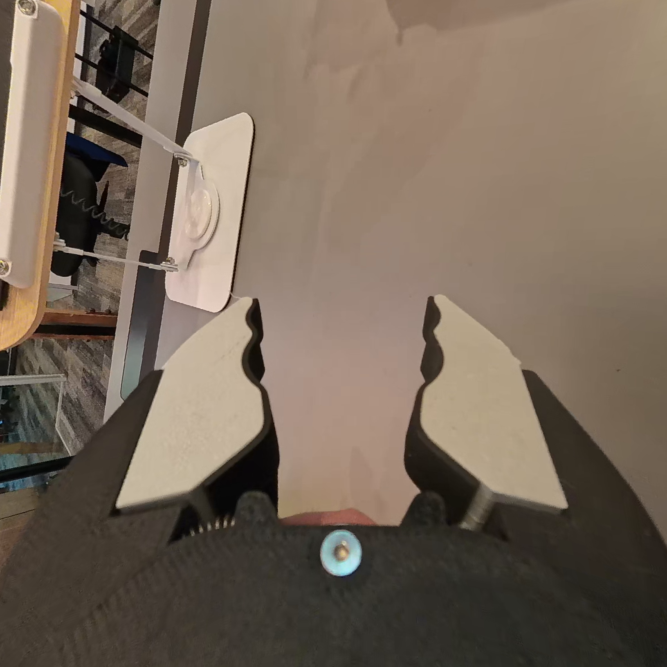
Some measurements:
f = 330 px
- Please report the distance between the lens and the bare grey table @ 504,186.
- 7.5 inches
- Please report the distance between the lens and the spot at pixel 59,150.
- 10.8 inches
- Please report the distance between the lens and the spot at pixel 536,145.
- 7.0 inches
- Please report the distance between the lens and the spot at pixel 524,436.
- 2.8 inches
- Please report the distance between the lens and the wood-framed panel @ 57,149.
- 10.7 inches
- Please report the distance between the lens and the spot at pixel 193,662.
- 1.6 inches
